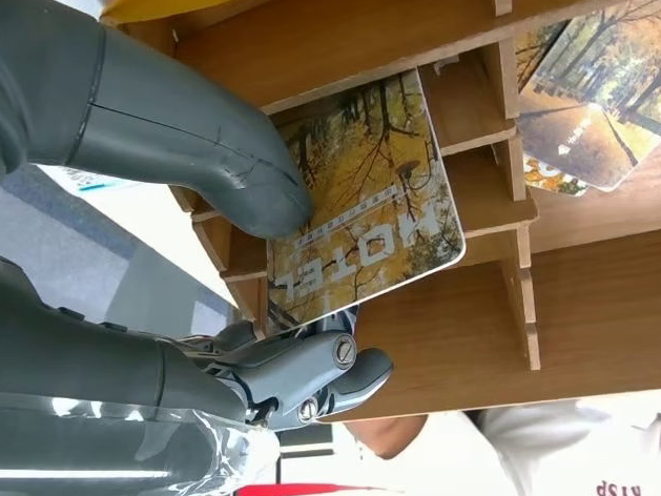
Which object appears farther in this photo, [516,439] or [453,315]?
[516,439]

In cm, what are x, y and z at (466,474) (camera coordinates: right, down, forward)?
(17.9, 30.1, 60.8)

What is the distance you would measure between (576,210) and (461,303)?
0.070m

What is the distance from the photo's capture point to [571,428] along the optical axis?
0.695 meters

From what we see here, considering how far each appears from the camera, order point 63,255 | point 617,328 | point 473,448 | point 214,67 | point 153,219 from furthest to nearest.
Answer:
point 63,255, point 473,448, point 153,219, point 617,328, point 214,67

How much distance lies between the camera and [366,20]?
13.7 cm

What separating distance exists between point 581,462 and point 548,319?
1.937 feet

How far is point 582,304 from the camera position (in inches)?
8.78

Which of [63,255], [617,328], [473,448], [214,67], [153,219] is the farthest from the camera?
[63,255]

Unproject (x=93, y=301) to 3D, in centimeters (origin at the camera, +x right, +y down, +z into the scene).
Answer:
(-105.2, 23.5, 192.2)

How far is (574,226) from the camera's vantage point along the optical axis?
22.5 cm

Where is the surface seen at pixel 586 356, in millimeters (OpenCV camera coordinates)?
(115, 49, 211)

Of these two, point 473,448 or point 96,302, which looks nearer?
point 473,448

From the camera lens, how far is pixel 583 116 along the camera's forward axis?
185 millimetres

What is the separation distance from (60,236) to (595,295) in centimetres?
174.9

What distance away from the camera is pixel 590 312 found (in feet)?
0.721

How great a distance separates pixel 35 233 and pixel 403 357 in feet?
5.538

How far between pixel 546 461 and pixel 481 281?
1.861 ft

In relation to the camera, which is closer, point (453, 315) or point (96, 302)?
point (453, 315)

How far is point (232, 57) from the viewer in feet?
0.510

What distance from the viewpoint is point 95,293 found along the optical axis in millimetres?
1889

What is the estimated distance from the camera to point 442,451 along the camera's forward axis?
603 mm

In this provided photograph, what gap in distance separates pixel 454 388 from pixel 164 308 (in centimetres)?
123.1
